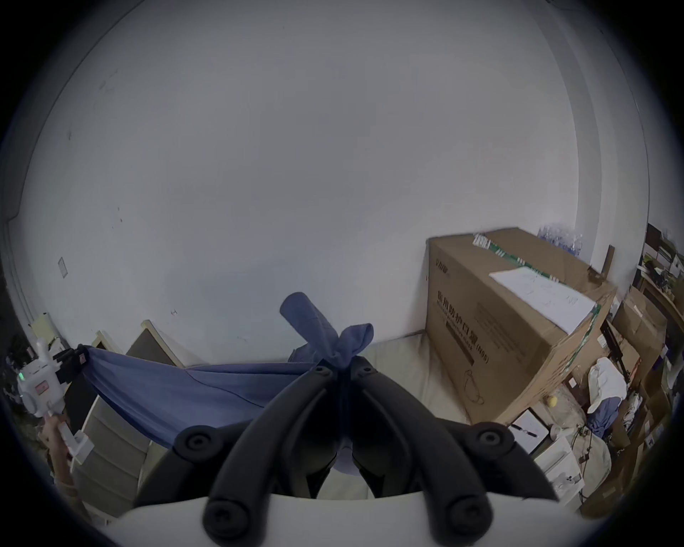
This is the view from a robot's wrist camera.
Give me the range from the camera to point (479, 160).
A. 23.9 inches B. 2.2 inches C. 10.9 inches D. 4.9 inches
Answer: A. 23.9 inches
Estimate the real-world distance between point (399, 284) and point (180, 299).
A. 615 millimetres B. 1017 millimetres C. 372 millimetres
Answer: B. 1017 millimetres
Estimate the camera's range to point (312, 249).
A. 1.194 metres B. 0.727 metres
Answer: B. 0.727 metres
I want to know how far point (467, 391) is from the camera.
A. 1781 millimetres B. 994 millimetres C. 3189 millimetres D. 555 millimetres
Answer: D. 555 millimetres
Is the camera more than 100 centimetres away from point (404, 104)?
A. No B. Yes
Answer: A. No
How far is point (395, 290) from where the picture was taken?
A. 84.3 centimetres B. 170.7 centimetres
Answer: A. 84.3 centimetres
